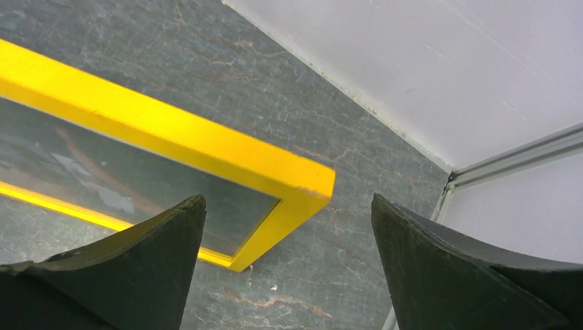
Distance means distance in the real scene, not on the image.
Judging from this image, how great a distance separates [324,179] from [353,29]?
17.22 inches

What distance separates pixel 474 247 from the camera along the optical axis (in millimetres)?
81

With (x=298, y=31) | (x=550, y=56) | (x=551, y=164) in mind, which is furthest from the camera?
(x=298, y=31)

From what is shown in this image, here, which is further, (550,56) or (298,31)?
(298,31)

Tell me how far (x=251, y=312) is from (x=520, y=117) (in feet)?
1.698

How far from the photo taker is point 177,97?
0.511m

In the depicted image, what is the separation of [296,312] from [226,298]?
4.29 inches

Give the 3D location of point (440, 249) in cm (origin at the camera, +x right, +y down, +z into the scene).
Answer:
(4.1, 2.3, 8.1)

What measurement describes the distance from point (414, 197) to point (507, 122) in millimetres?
198

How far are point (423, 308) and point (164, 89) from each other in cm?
52.1

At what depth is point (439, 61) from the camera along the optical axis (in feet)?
1.551

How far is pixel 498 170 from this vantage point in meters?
0.537

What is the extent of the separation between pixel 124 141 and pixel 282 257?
359 millimetres

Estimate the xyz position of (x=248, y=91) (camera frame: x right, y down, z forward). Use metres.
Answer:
(-0.077, -0.139, 0.551)

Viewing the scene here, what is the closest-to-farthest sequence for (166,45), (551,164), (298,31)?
(551,164) → (166,45) → (298,31)

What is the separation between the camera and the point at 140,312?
85 mm

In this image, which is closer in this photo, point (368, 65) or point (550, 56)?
point (550, 56)

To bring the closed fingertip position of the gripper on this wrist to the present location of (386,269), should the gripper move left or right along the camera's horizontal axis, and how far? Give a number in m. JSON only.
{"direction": "right", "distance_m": 0.042}

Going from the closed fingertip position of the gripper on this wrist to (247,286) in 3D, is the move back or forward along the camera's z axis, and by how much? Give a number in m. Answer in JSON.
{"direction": "forward", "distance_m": 0.295}

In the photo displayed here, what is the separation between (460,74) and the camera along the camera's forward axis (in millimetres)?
471

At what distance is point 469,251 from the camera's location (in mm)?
76

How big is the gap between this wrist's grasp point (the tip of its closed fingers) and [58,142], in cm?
15.7

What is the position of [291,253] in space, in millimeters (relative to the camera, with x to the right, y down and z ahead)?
(2, 140, 477)

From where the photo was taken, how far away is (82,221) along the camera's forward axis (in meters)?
0.414

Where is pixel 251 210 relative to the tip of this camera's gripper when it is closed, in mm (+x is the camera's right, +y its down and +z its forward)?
(-25, 13, 53)

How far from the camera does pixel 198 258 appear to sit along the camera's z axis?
439 mm
